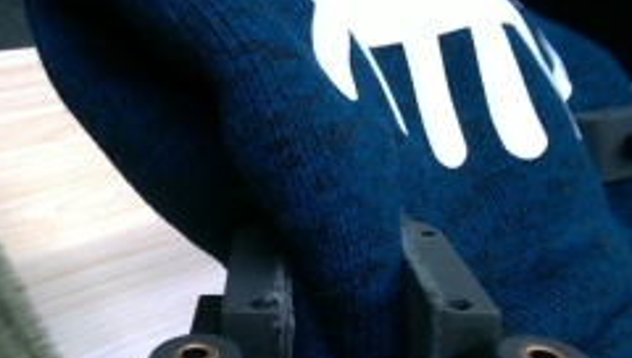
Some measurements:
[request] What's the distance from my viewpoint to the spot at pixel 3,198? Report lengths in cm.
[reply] 35.9
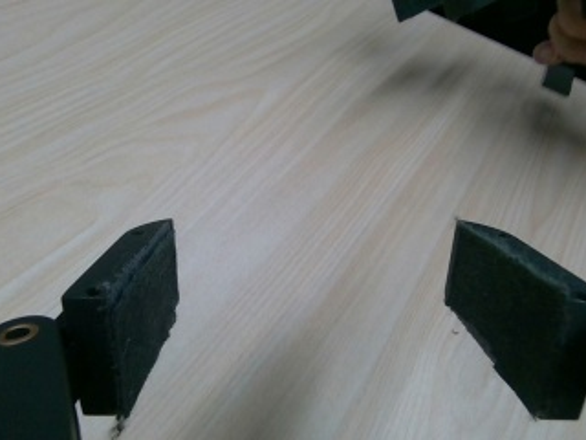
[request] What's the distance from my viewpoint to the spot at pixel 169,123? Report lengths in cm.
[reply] 20.9
